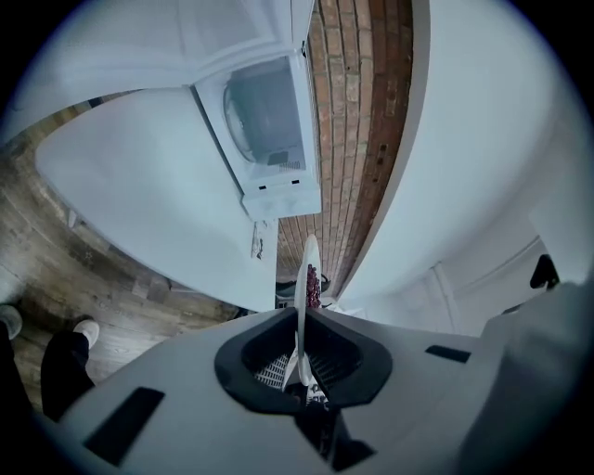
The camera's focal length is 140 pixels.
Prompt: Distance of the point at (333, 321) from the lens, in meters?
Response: roughly 0.080 meters

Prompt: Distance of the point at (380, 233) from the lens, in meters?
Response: roughly 0.885 meters

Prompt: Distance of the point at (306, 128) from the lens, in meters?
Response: roughly 0.273 meters

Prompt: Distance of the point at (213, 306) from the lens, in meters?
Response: roughly 1.131 meters

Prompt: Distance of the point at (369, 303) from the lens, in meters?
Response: roughly 2.771 meters

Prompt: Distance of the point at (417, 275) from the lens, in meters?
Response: roughly 1.812 meters

